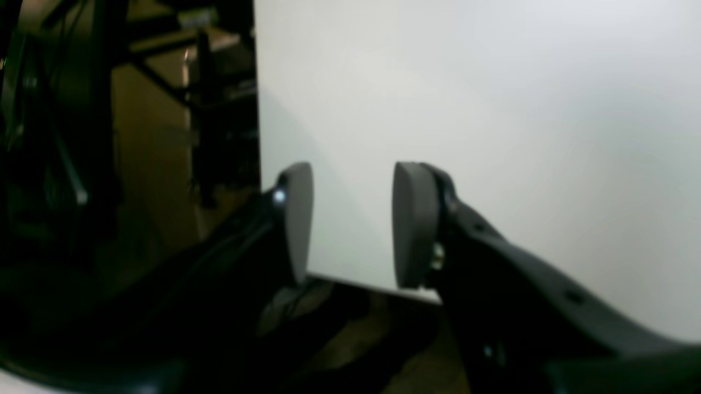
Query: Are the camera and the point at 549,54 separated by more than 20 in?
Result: No
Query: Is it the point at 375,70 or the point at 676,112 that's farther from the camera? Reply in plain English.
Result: Of the point at 375,70 and the point at 676,112, the one farther from the camera is the point at 375,70.
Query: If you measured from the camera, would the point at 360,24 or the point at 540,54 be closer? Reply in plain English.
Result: Comparing how far the point at 360,24 and the point at 540,54 are from the camera, the nearer is the point at 540,54.
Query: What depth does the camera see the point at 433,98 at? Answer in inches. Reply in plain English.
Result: In this image, the depth of the point at 433,98 is roughly 8.5 in.
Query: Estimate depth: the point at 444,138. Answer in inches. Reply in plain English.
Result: The z-distance from the camera to the point at 444,138 is 8.4 in.
